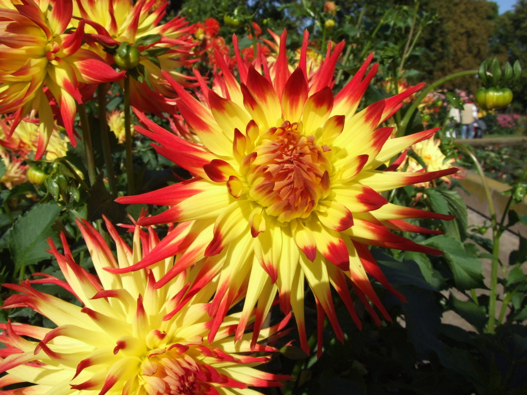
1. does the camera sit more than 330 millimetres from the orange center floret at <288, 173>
nope
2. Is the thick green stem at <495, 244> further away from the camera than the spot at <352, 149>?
yep
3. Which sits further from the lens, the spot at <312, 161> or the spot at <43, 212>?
the spot at <43, 212>
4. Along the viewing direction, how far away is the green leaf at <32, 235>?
~339 millimetres
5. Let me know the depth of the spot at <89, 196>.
~305 millimetres
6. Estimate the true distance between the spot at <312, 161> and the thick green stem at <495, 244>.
~283 millimetres
